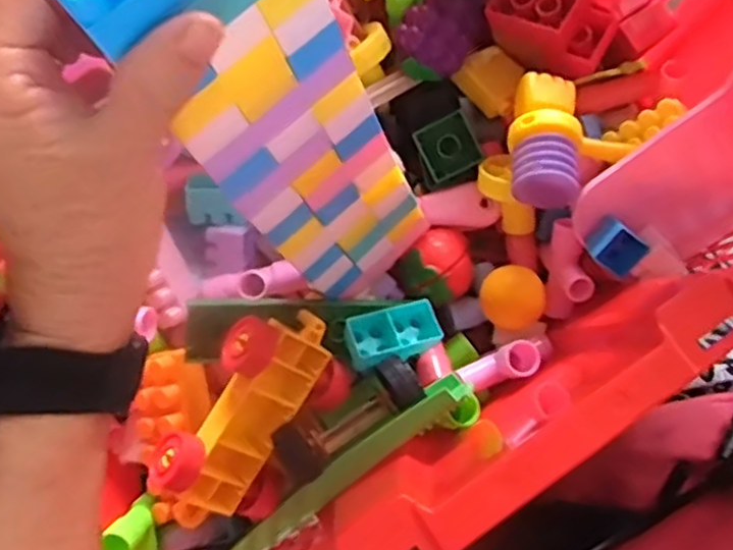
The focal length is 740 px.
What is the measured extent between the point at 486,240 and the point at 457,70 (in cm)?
10.6

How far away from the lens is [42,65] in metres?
0.221

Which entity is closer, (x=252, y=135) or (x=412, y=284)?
(x=252, y=135)

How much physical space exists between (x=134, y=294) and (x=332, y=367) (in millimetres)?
154

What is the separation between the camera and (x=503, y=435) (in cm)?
39.0

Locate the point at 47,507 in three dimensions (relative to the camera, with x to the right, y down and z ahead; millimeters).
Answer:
(-99, 73, 236)

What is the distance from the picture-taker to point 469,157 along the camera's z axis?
419mm

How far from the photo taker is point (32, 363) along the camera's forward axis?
0.241 meters

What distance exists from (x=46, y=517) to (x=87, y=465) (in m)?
0.019

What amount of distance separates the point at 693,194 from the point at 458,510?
22.7 cm

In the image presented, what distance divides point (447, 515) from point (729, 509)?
134 millimetres

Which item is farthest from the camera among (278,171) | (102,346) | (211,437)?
(211,437)

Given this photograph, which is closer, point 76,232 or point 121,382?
point 76,232

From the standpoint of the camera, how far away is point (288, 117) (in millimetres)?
287

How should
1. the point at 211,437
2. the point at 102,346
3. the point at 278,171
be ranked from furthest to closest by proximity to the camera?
the point at 211,437
the point at 278,171
the point at 102,346

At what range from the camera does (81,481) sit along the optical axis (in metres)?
0.247

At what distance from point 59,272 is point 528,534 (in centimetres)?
32.6

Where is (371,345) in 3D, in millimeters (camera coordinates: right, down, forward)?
(3, 37, 389)

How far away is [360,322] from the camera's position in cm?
39.6

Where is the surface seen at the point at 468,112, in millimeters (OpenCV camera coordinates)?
(61, -98, 441)

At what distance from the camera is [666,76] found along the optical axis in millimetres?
408

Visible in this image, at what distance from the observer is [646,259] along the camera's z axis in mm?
391

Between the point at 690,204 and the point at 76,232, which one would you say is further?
the point at 690,204
